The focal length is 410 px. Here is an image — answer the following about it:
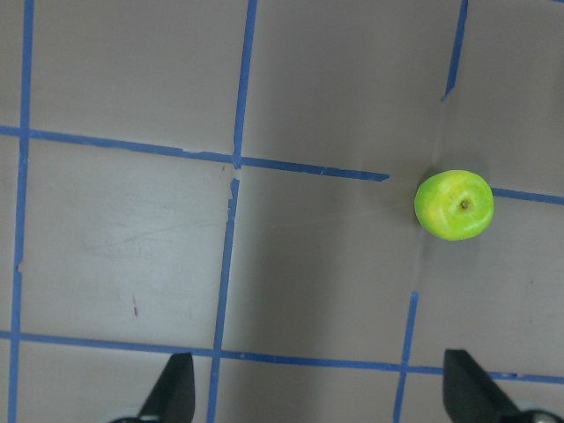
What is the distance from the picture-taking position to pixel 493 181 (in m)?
0.506

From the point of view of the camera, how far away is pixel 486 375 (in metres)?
0.125

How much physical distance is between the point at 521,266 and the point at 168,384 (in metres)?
0.525

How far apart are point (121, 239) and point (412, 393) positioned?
41.8cm

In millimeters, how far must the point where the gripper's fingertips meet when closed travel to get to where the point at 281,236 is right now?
336

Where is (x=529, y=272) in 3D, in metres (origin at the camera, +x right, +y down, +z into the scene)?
(0.315, 0.077, 0.525)

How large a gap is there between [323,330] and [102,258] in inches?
11.11

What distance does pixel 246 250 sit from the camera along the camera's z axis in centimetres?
49.4

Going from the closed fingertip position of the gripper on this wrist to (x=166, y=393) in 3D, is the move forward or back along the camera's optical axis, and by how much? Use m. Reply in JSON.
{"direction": "back", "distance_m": 0.043}

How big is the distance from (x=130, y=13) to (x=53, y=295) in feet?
1.105

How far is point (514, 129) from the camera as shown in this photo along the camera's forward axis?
0.498 meters

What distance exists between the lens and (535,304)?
0.531 meters

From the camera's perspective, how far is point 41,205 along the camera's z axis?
0.470 meters

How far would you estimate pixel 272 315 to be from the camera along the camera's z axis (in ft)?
1.665

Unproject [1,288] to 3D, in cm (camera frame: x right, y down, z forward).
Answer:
(-33.3, 8.9, 47.9)

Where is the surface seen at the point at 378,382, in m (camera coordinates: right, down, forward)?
(0.122, 0.219, 0.529)

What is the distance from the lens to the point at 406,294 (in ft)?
1.694

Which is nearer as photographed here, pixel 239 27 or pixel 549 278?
pixel 239 27

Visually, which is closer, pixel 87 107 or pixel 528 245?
pixel 87 107

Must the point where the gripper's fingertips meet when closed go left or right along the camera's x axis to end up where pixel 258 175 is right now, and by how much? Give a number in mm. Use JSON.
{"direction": "left", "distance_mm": 43}

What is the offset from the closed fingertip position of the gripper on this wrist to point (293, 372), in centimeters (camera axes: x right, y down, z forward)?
(-0.1, 14.5, 35.9)

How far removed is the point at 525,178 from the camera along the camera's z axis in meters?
0.508

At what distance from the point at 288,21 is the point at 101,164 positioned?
267 millimetres

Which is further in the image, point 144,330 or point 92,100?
point 144,330

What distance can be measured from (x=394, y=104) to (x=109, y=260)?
384 mm
